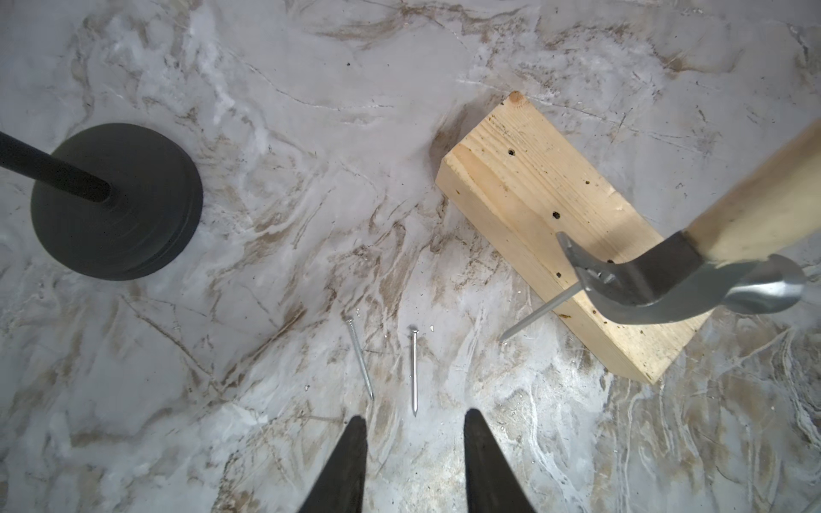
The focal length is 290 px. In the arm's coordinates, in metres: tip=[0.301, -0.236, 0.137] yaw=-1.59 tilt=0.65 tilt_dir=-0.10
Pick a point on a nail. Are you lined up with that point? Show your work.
Nail: at (539, 312)
Spot straight below the gripper: (395, 369)
Gap right in the picture ≈ 0.099 m
Gap up in the picture ≈ 0.039 m
Picture right, in the arm's axes = (cos(yaw), sin(yaw)) = (cos(-1.59), sin(-1.59)) = (-0.019, -1.000)
Picture up, in the arm's axes = (-sin(yaw), cos(yaw)) = (1.000, -0.019)
Move = gap right · picture right + gap up · picture up = 0.099 · (-0.019, -1.000) + 0.039 · (1.000, -0.019) = (0.037, -0.100) m
New position = tip + move = (0.301, -0.236) + (0.037, -0.100) = (0.338, -0.336) m
Length of the move = √(0.037² + (-0.100)²) = 0.107 m
Lined up (within 0.02 m)? 0.107 ≥ 0.02, so no
